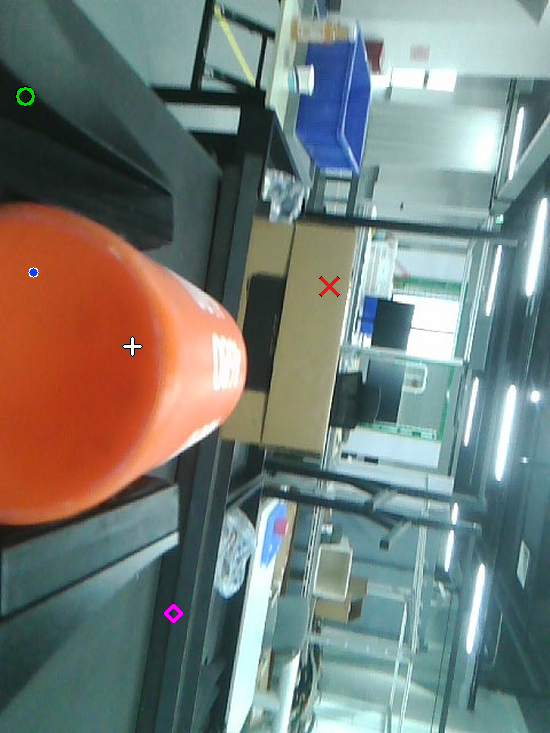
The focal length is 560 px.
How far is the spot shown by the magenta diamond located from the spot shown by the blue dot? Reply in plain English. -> That's roughly 1.192 metres.
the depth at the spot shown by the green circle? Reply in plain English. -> Roughly 0.067 metres from the viewpoint.
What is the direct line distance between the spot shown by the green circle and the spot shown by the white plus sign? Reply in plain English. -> They're about 0.033 metres apart.
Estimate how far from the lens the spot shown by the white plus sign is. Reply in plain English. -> Somewhere near 0.080 metres.
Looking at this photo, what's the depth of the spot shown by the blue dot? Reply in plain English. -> About 0.078 metres from the camera.
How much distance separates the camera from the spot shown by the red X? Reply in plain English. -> Its depth is about 1.107 metres.
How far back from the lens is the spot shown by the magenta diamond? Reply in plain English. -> I'd estimate 1.127 metres.
